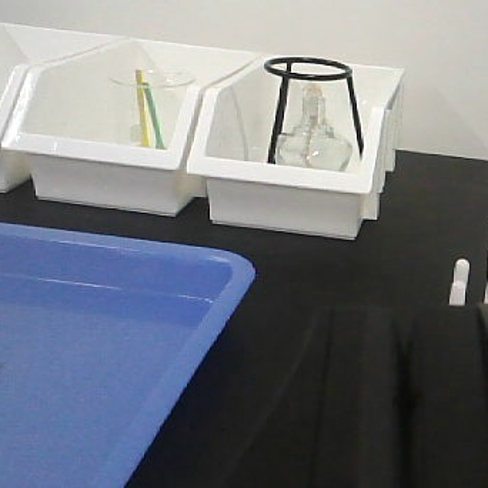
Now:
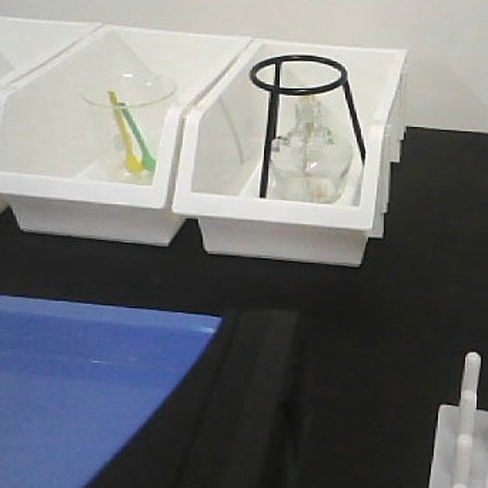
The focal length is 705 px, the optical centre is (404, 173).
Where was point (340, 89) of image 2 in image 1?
[344, 81]
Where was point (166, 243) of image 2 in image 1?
[173, 213]
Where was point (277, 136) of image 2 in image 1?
[285, 120]
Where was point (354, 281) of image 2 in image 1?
[349, 248]
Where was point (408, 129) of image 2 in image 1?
[401, 151]
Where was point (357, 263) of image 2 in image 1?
[352, 236]
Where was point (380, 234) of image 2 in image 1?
[375, 216]
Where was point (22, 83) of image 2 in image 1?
[56, 63]
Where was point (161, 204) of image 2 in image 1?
[176, 166]
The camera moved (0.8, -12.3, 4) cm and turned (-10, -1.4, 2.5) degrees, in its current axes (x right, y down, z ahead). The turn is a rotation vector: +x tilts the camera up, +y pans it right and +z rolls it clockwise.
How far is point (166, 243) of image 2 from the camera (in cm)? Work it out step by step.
In image 1: (173, 213)
Lens distortion: small
With the camera's turn undone = (173, 213) rotated by (10, 1.4, -2.5) degrees = (190, 99)
Disparity in y = 99 − 243 = -144 px
Pixels from centre = 99 − 173 = -74 px
Depth = (focal length × move down − pixels from centre × move ahead) ÷ disparity = (705 × (-12.3) − (-74) × 4) ÷ (-144) = (-8671.5 − (-296)) ÷ (-144) = -8375.5 ÷ (-144) = 58.2 cm
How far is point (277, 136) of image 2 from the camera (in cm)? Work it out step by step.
In image 1: (285, 120)
Lens distortion: small
With the camera's turn undone = (285, 120) rotated by (10, 1.4, -2.5) degrees = (295, -1)
Disparity in y = -1 − 136 = -137 px
Pixels from centre = -1 − 173 = -174 px
Depth = (focal length × move down − pixels from centre × move ahead) ÷ disparity = (705 × (-12.3) − (-174) × 4) ÷ (-137) = (-8671.5 − (-696)) ÷ (-137) = -7975.5 ÷ (-137) = 58.2 cm
